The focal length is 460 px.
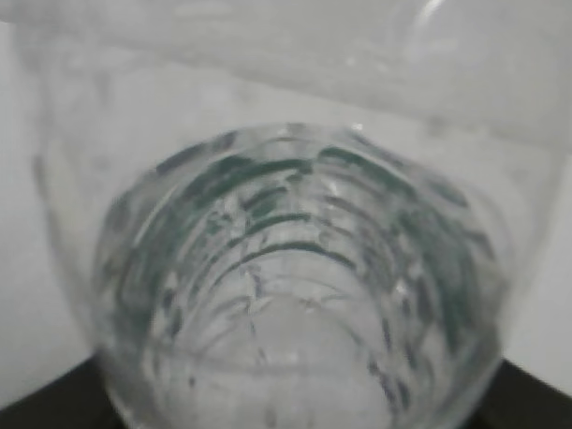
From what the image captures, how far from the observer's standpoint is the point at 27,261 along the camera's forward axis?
1.029 ft

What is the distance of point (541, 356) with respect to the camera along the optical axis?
281mm

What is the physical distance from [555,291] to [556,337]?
1.61 inches

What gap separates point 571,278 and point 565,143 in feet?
0.592

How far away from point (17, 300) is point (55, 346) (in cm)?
4.7

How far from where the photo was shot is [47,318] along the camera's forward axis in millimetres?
281

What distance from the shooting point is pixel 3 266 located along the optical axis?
309 mm

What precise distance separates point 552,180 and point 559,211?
42mm

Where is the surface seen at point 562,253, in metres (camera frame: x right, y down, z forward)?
(0.209, 0.029, 0.350)

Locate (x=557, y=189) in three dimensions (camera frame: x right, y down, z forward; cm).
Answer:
(24.2, -2.2, 40.9)

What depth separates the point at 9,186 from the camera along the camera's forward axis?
36.9cm

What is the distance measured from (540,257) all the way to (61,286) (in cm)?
33.7

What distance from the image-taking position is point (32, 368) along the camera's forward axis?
256 mm

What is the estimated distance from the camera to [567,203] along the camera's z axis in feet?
1.299

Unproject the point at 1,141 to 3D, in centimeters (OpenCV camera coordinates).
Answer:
(-25.3, -6.5, 41.5)

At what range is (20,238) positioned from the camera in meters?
0.328

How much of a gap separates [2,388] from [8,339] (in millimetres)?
31

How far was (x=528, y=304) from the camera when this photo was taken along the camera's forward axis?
31.1 centimetres
